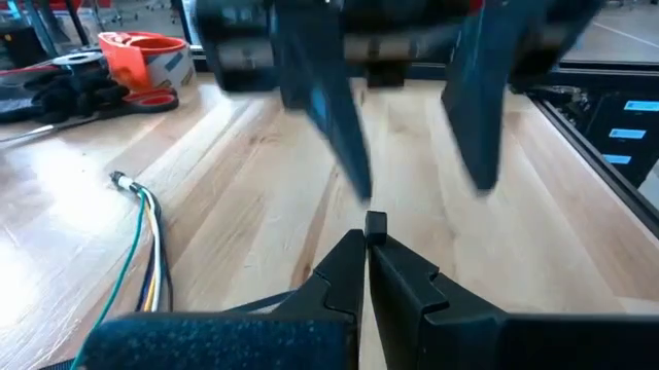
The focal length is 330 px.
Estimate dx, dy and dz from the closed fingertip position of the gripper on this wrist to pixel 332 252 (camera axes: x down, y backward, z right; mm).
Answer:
(-2, 23, -10)

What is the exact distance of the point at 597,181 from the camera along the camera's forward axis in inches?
11.30

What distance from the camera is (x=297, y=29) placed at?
5.16 inches

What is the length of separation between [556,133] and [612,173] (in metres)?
0.08

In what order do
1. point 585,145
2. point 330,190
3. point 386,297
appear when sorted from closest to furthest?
point 386,297 → point 330,190 → point 585,145

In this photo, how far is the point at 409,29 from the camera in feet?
0.51

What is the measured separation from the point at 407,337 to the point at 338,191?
0.21m

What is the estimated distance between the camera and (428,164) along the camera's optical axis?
31.1 centimetres

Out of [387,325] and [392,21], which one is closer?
[387,325]

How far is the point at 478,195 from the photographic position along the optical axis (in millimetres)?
272

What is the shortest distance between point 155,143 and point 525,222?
0.35 meters

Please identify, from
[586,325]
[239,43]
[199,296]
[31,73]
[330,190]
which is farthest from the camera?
[31,73]

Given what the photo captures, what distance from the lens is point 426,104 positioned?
43.4 centimetres

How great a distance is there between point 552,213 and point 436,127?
6.25 inches

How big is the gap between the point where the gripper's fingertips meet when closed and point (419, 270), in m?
0.04

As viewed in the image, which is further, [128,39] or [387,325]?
[128,39]

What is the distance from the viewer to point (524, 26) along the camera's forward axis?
0.447 ft

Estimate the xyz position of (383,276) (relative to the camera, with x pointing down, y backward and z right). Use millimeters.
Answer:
(22, -82, 13)

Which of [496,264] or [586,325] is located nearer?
[586,325]

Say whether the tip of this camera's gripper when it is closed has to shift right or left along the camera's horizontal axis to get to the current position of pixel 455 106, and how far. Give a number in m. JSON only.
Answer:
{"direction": "right", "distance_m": 0.049}

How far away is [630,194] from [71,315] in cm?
40.3

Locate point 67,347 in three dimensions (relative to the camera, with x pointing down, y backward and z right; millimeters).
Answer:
(82, -167, -134)

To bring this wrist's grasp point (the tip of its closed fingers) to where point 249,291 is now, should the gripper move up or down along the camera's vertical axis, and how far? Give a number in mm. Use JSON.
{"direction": "down", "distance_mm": 42}

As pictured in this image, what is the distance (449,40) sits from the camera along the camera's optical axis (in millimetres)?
160

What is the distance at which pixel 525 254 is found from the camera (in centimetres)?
21.9

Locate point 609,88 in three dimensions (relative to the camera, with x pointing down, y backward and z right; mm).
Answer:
(-139, -463, 390)

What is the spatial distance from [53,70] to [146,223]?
404 mm
